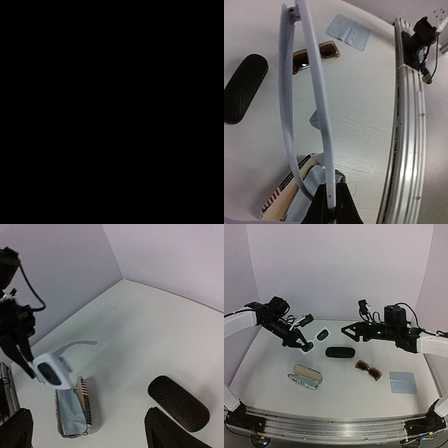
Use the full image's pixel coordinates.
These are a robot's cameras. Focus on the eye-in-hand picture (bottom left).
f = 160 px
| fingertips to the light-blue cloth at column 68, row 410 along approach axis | 197 mm |
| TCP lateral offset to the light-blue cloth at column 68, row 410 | left by 54 mm |
